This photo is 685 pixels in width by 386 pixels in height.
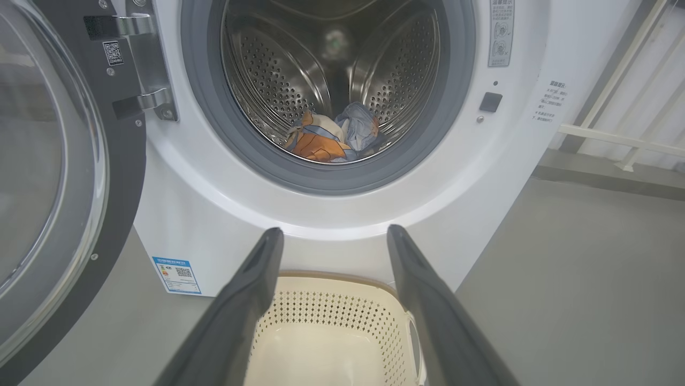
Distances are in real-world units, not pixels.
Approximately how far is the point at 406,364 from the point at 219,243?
34.3 centimetres

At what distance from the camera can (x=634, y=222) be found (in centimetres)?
92.4

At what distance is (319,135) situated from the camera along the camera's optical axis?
1.482ft

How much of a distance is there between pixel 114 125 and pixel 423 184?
1.158ft

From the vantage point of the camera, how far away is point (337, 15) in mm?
516

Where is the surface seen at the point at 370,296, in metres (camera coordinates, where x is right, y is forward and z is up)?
(0.052, 0.473, -0.197)

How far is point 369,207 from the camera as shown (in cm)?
39.8

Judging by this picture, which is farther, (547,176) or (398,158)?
(547,176)

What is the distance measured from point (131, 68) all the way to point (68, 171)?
0.106 meters

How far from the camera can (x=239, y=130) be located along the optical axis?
0.327 meters

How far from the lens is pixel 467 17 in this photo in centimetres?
24.6

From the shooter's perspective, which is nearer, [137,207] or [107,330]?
[137,207]

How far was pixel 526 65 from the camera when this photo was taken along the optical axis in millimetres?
271

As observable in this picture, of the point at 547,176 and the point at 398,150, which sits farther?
the point at 547,176

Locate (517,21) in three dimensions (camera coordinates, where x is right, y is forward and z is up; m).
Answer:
(0.173, 0.249, 0.164)

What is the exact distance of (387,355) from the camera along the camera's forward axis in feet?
1.522

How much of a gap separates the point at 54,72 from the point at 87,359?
1.660ft

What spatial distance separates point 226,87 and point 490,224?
16.36 inches

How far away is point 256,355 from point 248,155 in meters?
0.361

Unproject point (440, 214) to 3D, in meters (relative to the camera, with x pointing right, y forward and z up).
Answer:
(0.144, 0.384, -0.040)

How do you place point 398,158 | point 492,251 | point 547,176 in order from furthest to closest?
point 547,176 > point 492,251 > point 398,158

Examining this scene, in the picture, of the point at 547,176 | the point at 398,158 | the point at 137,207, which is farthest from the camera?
the point at 547,176

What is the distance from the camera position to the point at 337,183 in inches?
14.83
